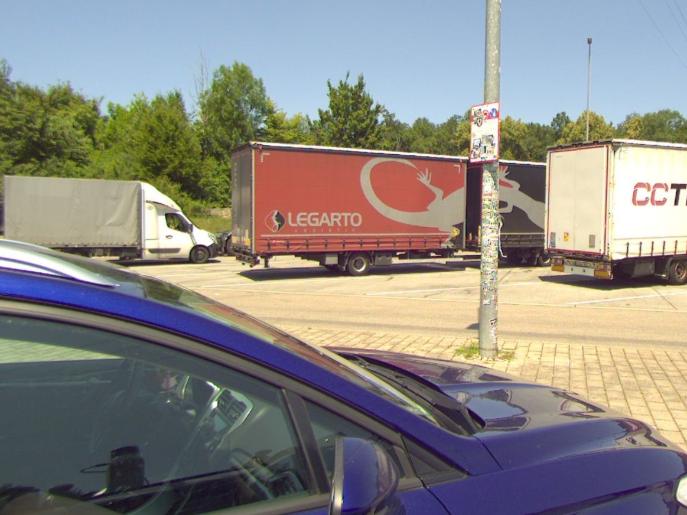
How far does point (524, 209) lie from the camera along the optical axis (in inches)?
866

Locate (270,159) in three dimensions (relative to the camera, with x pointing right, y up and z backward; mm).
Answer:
(-2131, 2830, -17788)

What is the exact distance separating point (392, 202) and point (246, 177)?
4.91m

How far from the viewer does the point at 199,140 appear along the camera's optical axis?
4639cm

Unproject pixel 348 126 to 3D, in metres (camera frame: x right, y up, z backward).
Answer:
(0.50, 9.48, -43.96)

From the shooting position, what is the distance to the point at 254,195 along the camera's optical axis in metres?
17.7

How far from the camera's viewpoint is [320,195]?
61.0 feet

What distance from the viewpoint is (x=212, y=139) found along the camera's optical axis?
42208 mm

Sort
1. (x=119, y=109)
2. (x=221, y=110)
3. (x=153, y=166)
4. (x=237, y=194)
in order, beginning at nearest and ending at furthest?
(x=237, y=194)
(x=153, y=166)
(x=221, y=110)
(x=119, y=109)

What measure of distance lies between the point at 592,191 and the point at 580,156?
1.05 metres

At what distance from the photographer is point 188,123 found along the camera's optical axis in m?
44.6

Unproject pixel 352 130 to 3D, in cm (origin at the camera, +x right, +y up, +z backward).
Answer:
(81, 947, -4523)

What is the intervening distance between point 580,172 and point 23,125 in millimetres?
34473

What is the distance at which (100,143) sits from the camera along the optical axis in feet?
148

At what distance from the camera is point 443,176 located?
66.7ft

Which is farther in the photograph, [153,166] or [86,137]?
[86,137]

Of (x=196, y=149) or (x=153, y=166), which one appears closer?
(x=153, y=166)

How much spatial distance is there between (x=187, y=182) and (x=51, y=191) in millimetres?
17503

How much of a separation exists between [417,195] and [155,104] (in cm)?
3231

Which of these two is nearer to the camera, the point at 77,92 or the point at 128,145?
the point at 128,145

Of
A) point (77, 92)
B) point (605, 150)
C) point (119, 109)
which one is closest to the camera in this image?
point (605, 150)

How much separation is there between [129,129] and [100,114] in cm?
800

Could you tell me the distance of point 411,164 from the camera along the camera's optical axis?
19.8 metres
